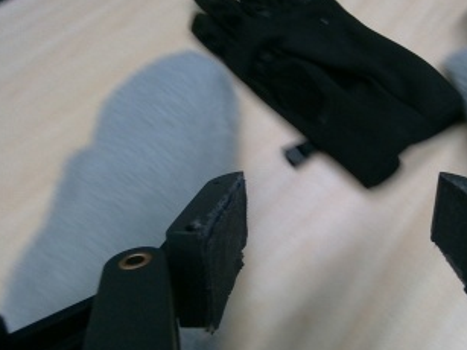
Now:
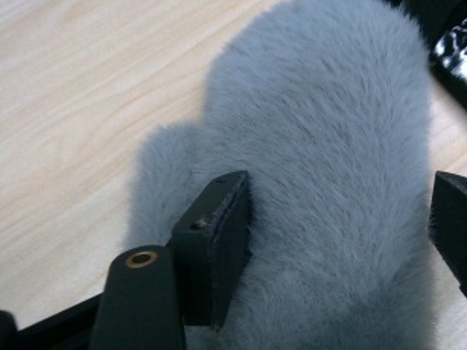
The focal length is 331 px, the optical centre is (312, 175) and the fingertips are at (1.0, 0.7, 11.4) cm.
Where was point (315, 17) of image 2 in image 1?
[165, 70]
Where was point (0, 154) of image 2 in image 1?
out of view
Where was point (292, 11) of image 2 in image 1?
[153, 67]
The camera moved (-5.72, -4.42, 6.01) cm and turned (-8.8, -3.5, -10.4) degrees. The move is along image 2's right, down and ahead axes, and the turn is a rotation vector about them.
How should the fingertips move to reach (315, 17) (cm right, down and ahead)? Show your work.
Match in image 1: (165, 70)
Lens distortion: small
Without the rotation = (165, 70) rotated by (8.8, 3.5, 10.4) degrees = (206, -11)
Disparity in x = 206 - 315 = -109 px
Pixels from centre = 206 - 312 = -106 px
Depth = (focal length · move right - pixels from centre · move ahead) / disparity = (331 · (-5.72) - (-106) · 6.01) / (-109) = (-1893.32 - (-637.06)) / (-109) = -1256.26 / (-109) = 11.5 cm
Right of the camera = (x - centre x) · depth / focal length = (315 - 312) · 11.5 / 331 = 0.1 cm
Down from the camera = (y - centre y) · depth / focal length = (17 - 175) · 11.5 / 331 = -5.5 cm
Offset = (right, down, depth) - fingertips = (0.1, -5.5, 11.5) - (1.0, 0.7, 11.4) = (-0.9, -6.2, 0.1) cm
Would the fingertips close on that exact spot? no
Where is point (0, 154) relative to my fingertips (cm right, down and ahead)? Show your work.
Match in image 1: out of view, so can't triangulate
Depth by eye ≈ 13.6 cm
Right of the camera = (x - centre x) · depth / focal length = (0 - 312) · 13.6 / 331 = -12.8 cm
Down from the camera = (y - centre y) · depth / focal length = (154 - 175) · 13.6 / 331 = -0.9 cm
Offset = (right, down, depth) - fingertips = (-12.8, -0.9, 13.6) - (1.0, 0.7, 11.4) = (-13.8, -1.6, 2.2) cm
Would the fingertips close on that exact spot? no
